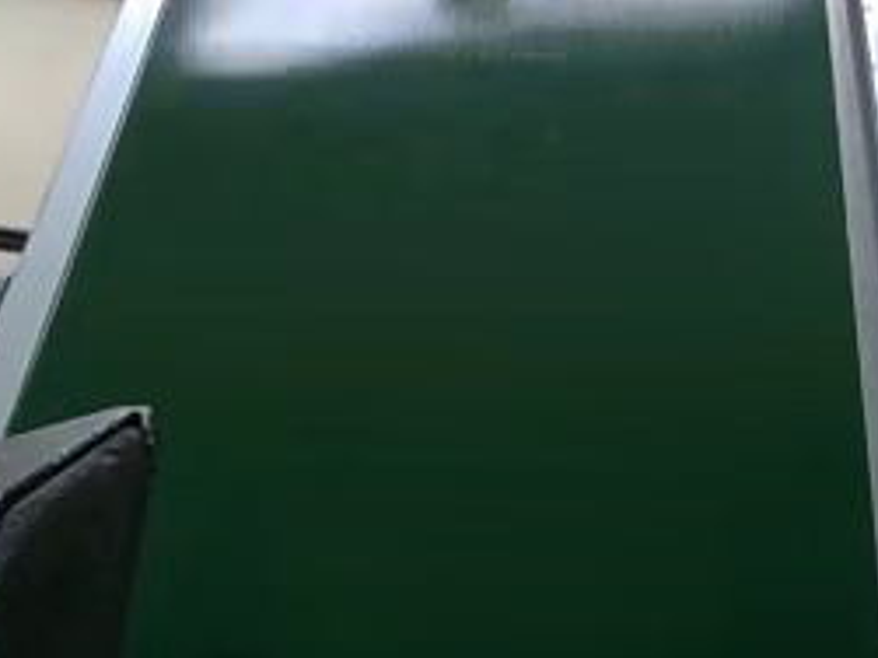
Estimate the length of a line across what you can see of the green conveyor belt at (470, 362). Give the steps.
Real size ≈ 7.9 cm
Endpoints: (21, 400), (851, 331)
Size in the image = √((851 − 21)² + (400 − 331)²) = 833 px
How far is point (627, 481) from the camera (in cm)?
12.4
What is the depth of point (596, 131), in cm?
15.2
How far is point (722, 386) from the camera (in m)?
0.129
